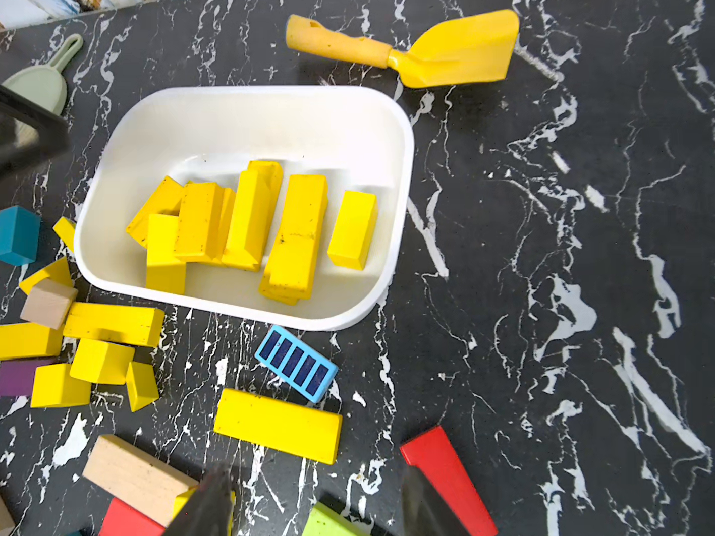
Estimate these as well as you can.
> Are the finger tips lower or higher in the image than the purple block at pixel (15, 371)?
lower
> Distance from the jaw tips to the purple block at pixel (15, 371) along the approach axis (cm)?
17.6
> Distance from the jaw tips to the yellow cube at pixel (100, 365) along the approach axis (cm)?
15.0
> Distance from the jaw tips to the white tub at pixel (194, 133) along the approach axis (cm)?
27.2
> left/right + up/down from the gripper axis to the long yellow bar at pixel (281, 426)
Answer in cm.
left 2.5, then down 9.7
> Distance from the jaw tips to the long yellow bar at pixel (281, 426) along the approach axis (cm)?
11.0
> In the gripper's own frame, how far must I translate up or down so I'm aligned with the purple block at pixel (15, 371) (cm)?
down 10.7
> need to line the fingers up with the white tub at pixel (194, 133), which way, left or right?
left
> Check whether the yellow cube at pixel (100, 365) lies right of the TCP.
no
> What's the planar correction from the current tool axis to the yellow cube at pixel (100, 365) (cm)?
left 17.1, then down 8.0
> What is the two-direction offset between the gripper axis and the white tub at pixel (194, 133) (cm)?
left 11.3, then up 6.9
